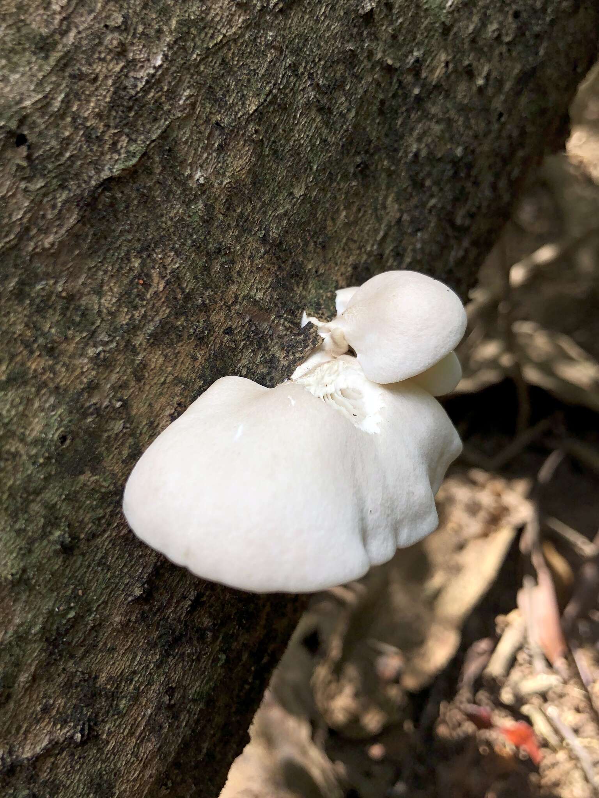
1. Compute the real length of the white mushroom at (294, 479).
9.0 cm
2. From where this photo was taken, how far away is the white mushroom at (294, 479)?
16.8 cm
